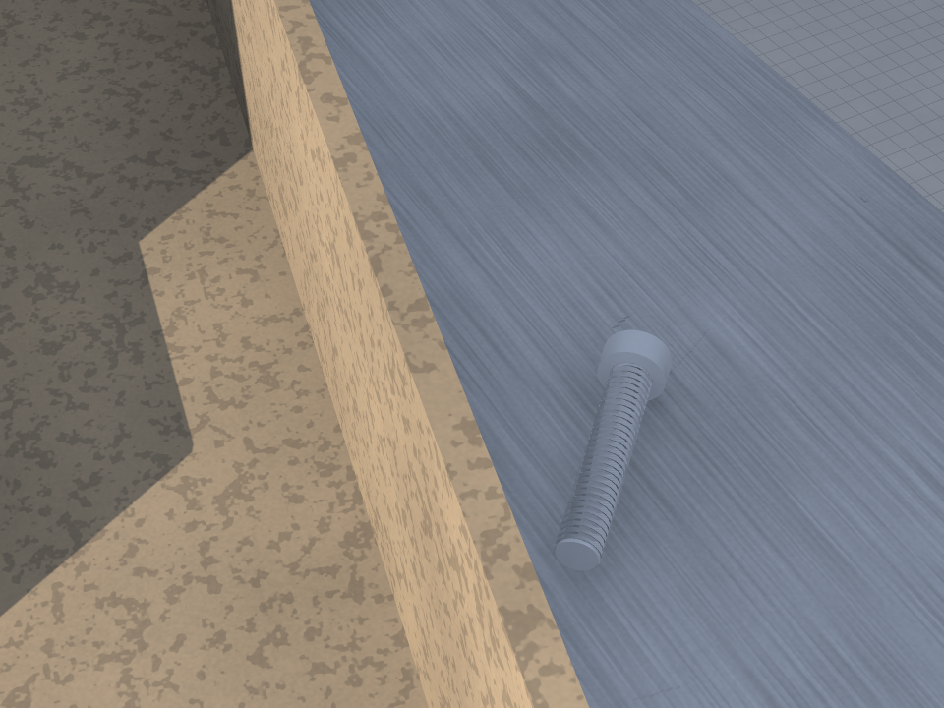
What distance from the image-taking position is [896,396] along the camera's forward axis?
28.7 centimetres

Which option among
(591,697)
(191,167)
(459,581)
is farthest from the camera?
(191,167)

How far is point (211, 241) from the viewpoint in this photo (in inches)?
12.35

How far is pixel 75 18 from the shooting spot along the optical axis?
1.210 feet

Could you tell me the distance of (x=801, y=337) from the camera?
298 millimetres

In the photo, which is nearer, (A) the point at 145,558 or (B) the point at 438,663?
(B) the point at 438,663

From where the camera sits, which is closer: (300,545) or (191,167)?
(300,545)

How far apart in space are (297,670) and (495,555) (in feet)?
0.278

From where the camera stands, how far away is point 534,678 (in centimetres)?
15.9

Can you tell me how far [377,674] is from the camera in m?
0.243

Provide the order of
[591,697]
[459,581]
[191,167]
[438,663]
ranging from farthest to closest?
[191,167] > [591,697] > [438,663] > [459,581]

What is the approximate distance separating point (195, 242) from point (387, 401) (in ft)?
0.371

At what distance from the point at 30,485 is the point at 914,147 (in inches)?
54.91

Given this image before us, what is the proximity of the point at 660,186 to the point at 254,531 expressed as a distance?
0.119m

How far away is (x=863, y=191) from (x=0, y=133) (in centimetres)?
18.2

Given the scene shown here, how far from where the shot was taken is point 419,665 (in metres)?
0.240

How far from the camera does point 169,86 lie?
35.0 cm

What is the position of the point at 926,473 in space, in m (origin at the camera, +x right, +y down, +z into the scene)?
(0.078, 0.021, 0.275)

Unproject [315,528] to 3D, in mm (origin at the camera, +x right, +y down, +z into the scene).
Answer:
(-26, 29, 263)

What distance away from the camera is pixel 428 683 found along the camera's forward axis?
0.767 ft

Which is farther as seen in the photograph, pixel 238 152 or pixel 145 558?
pixel 238 152

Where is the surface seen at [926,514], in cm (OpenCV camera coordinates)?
(7.7, 2.7, 26.8)

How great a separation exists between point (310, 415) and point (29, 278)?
0.220 ft
